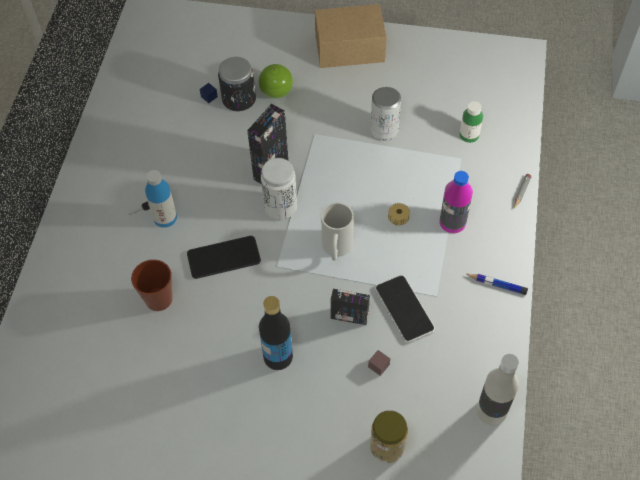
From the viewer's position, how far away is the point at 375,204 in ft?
6.906

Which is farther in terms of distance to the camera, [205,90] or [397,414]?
[205,90]

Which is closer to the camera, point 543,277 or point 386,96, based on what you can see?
point 386,96

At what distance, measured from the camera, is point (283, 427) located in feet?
6.016

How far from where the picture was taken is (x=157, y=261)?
6.322ft

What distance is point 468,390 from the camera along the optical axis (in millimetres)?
1868

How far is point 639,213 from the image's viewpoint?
9.225 feet

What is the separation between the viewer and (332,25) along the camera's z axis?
2.278 m

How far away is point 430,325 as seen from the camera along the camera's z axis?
193.4 centimetres

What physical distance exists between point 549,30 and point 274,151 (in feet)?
5.006

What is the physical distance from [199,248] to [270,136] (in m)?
0.287

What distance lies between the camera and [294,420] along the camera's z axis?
1841 millimetres

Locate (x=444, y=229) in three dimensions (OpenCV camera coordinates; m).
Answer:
(0.273, -0.023, 2.063)

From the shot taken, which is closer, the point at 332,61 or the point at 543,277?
the point at 332,61

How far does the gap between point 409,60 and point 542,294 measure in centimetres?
80.1

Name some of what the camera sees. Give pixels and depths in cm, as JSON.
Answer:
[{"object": "mug", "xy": [337, 237], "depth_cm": 195.5}, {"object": "box", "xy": [267, 139], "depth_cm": 201.7}]

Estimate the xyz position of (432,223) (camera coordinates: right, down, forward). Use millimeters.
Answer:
(248, -36, 2076)

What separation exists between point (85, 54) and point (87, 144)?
0.216 metres
